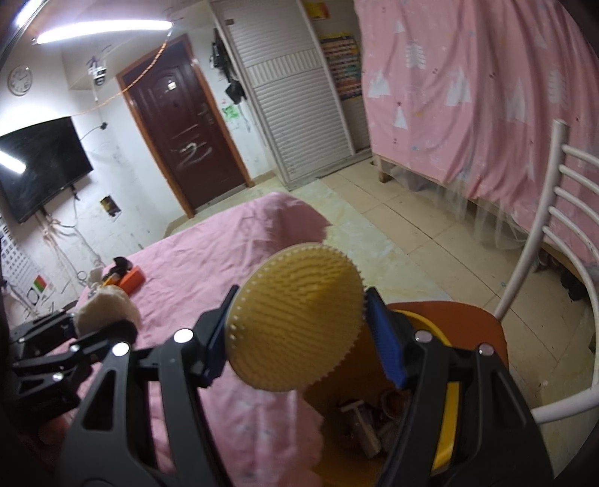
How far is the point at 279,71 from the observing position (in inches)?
61.72

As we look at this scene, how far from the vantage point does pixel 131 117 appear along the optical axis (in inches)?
68.20

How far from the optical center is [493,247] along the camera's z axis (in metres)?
0.916

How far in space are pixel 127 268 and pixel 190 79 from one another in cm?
244.6

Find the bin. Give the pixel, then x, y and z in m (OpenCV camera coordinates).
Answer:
(450,405), at (0.187, 0.216, 0.187)

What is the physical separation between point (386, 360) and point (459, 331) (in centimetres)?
45.6

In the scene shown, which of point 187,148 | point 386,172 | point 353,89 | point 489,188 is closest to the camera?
point 489,188

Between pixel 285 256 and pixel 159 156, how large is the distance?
8.842 ft

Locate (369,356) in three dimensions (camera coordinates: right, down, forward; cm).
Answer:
(10.7, 19.5, 32.7)

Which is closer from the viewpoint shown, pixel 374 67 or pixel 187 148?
pixel 374 67

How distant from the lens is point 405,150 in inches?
50.14

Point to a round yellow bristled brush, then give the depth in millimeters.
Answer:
(296,318), 93 millimeters

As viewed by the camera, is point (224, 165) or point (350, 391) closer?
point (350, 391)

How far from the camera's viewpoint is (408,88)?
1.016 metres

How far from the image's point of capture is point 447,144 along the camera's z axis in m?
0.958

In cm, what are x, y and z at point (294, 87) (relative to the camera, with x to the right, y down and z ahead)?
(-7.4, -127.1, 167.7)

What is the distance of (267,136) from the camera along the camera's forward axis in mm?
1846

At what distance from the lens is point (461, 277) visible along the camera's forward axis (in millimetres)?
900

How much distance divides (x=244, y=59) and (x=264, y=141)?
2.616 feet
